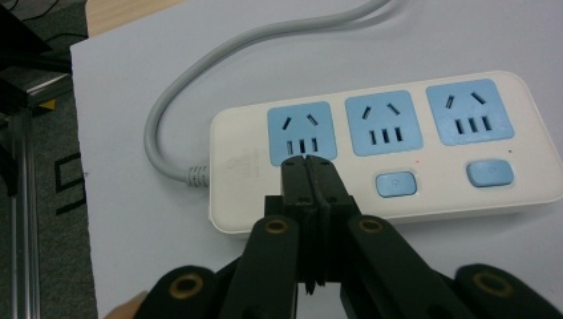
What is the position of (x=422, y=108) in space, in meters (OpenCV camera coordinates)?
(0.072, -0.026, 0.147)

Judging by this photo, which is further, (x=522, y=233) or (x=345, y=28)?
(x=345, y=28)

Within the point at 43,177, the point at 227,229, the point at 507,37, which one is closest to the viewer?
the point at 227,229

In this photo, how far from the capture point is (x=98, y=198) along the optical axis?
0.190 metres

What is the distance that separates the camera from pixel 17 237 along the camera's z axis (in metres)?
0.915

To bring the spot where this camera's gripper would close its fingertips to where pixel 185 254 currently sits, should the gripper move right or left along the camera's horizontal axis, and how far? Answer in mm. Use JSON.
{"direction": "left", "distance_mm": 66}

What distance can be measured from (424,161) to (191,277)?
0.393ft

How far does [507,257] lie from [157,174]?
0.206 m

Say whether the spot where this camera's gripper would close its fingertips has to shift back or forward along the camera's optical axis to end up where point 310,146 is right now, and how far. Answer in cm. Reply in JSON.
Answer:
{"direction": "forward", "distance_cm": 3.5}

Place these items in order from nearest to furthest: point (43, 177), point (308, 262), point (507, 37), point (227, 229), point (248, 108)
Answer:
1. point (308, 262)
2. point (227, 229)
3. point (248, 108)
4. point (507, 37)
5. point (43, 177)

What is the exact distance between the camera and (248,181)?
148 mm

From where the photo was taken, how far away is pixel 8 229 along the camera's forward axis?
928 millimetres

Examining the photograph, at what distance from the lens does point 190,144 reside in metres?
0.194

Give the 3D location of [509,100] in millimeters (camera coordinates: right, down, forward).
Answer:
(114, -30, 143)

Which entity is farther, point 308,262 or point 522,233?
point 522,233

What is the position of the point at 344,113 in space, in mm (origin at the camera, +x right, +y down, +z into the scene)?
(33, -24, 153)

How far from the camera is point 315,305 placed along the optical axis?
0.149 metres

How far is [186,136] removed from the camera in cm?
19.7

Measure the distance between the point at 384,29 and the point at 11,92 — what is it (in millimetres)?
1408

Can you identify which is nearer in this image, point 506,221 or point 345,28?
point 506,221

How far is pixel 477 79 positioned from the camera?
0.149 metres

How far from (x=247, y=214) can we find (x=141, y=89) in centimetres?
14.1

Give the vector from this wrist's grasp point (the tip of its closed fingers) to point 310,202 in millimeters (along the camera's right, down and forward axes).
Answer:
(-2, 4, -33)

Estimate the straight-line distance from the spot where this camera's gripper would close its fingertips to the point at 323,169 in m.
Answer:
0.016

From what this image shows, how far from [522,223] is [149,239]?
8.22 inches

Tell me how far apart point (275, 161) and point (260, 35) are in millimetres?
116

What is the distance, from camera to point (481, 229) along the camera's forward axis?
15.1 cm
